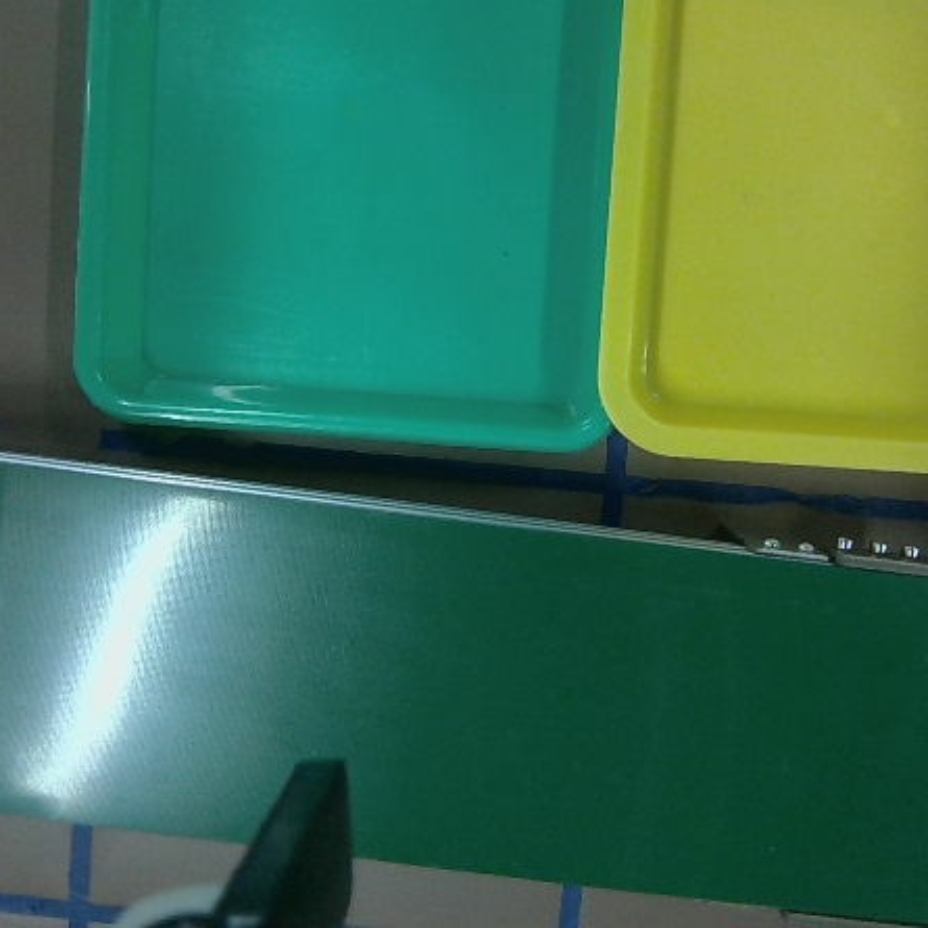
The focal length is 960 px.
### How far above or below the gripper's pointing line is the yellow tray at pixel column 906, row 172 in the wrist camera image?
up by 15.3 cm

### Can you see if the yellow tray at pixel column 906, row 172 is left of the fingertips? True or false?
false

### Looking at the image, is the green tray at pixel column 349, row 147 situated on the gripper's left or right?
left

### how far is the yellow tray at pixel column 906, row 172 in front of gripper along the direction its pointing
31.9 cm

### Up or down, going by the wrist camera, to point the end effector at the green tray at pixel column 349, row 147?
up

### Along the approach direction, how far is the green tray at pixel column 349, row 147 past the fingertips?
31.6 cm

